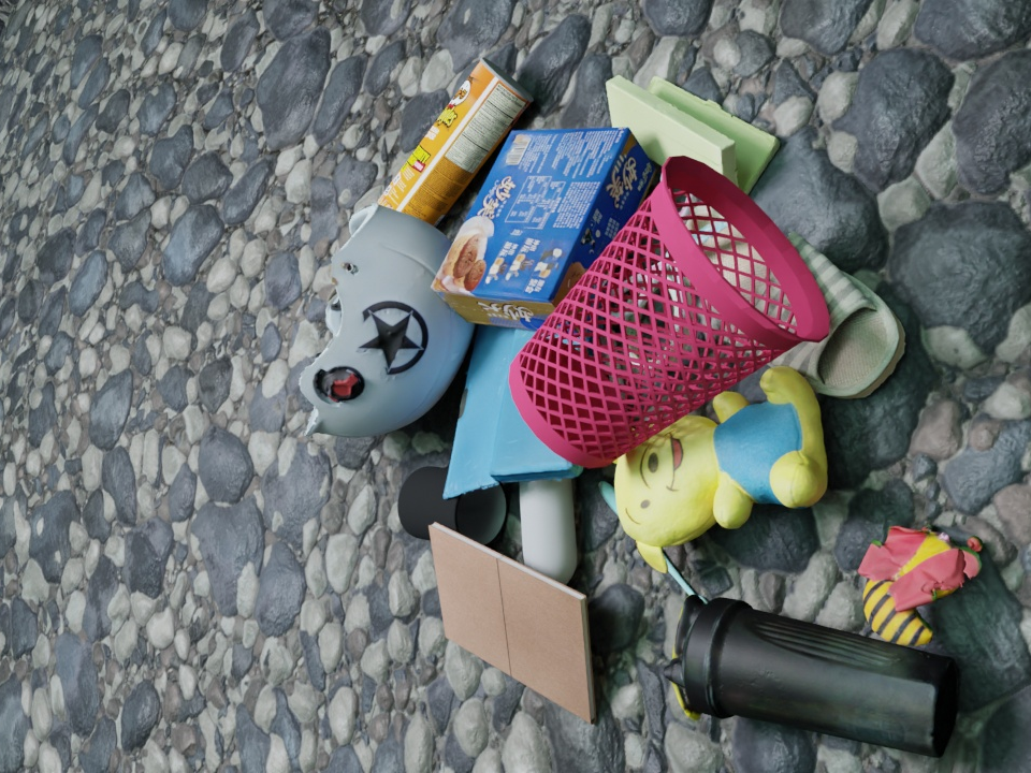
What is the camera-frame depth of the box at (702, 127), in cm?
98.2
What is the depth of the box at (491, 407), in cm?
98.3
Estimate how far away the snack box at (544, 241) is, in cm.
98.7
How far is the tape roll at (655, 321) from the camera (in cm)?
95.1
